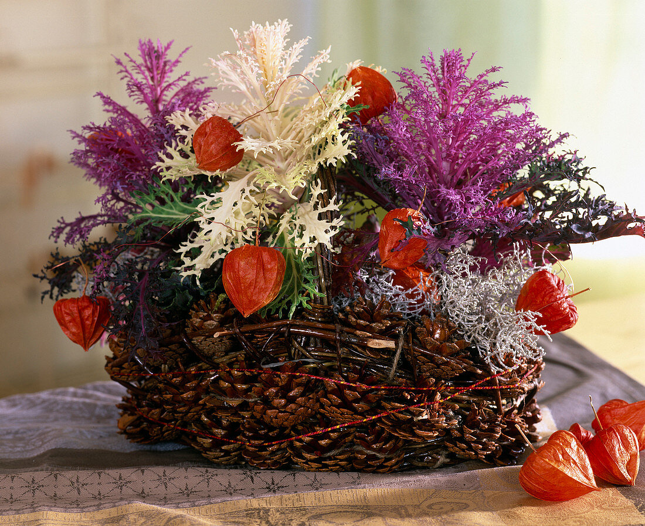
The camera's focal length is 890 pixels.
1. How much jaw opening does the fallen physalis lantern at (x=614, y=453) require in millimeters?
38 mm
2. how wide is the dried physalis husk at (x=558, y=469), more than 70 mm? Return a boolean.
false
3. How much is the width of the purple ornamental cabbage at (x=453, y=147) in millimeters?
158 mm
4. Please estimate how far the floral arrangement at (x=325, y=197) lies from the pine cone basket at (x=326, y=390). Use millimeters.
148 mm
